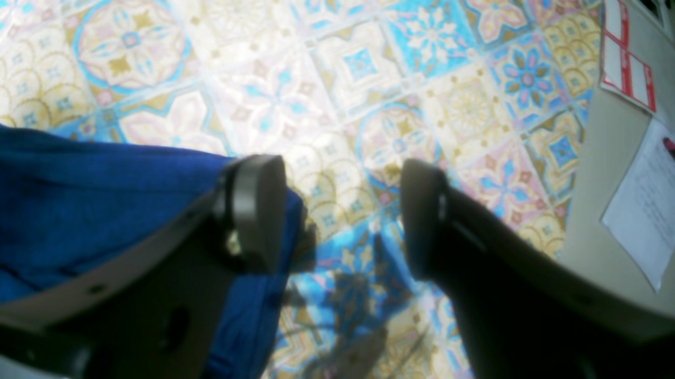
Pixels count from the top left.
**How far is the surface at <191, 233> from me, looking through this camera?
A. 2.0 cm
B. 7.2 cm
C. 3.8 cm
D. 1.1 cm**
B.

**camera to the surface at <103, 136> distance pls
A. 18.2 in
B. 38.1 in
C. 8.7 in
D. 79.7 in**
C.

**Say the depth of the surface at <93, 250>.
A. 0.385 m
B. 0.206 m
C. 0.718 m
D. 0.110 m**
B.

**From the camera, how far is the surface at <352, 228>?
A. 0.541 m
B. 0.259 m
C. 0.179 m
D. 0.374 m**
B.

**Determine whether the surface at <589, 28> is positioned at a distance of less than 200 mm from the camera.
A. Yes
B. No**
B.

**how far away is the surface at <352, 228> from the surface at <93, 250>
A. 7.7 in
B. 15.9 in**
A.

